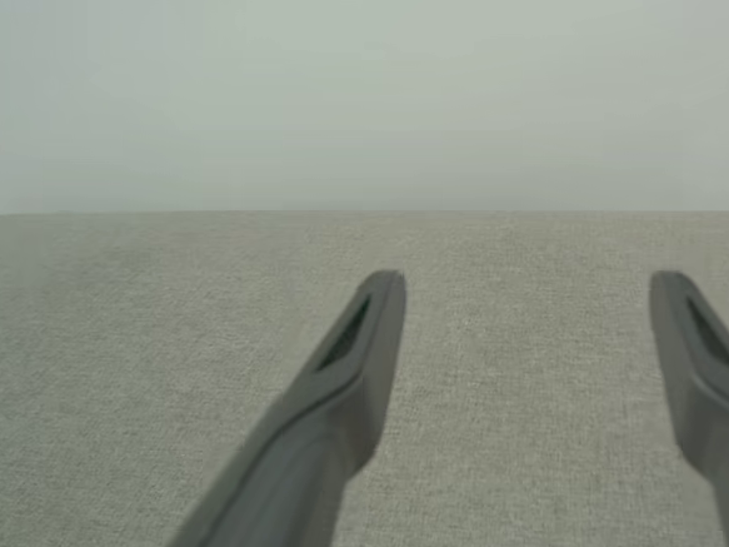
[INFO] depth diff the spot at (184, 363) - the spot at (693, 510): 16cm
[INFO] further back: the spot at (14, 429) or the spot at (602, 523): The spot at (14, 429)
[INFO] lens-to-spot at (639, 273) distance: 38cm
